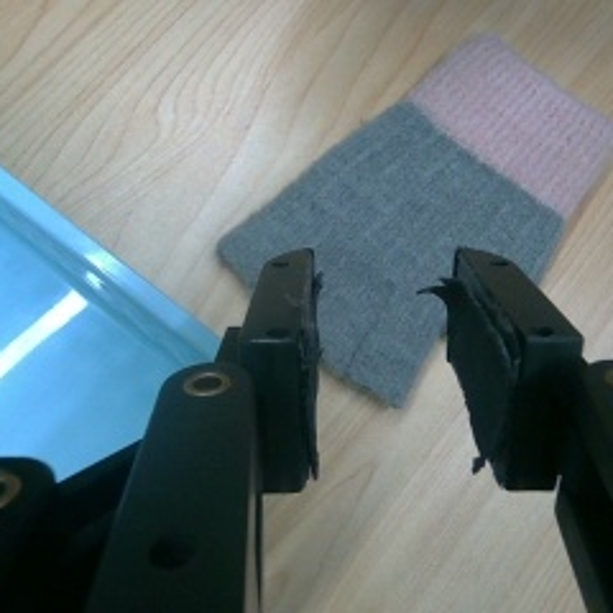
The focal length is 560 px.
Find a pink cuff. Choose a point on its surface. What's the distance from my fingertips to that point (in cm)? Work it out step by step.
Where the fingertips would meet: at (372, 282), depth ≈ 10.8 cm
Pink cuff: at (537, 134), depth ≈ 23.2 cm
Ahead = object depth - fingertip depth = 23.2 - 10.8 = 12.4 cm
Right of the fingertips ≈ 7.5 cm
Down from the fingertips ≈ -6.8 cm
Total distance = √(ahead² + right² + down²) = √(12.4² + 7.5² + (-6.8)²) = 16.0 cm
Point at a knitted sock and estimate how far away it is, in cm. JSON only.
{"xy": [468, 172], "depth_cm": 22.5}
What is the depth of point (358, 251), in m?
0.215
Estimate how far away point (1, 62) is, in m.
0.226
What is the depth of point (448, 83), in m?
0.231
